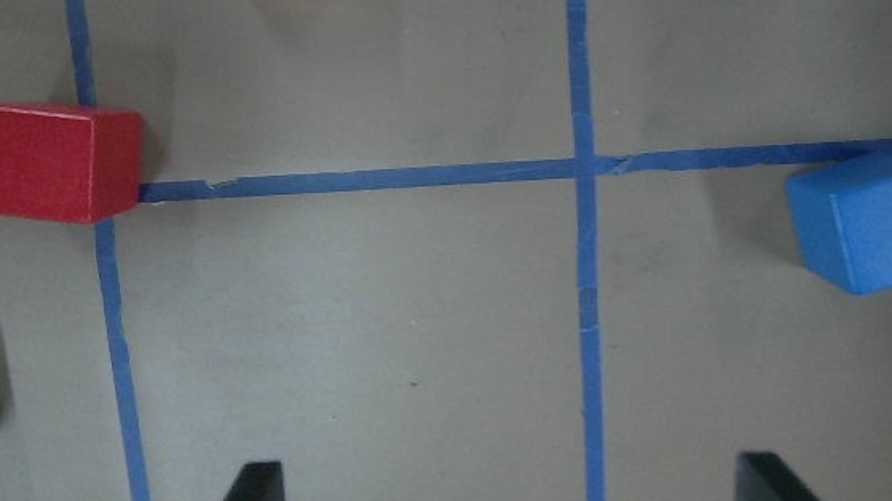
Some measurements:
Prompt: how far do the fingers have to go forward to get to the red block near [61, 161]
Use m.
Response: 0.172 m

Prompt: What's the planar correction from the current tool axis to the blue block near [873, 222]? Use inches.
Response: 6.8 in to the right, then 1.3 in up

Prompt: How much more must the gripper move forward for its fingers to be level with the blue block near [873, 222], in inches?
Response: 6.6 in

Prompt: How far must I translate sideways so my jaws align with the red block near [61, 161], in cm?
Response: 18.3 cm to the left

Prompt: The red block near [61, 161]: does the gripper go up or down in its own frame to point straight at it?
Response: up

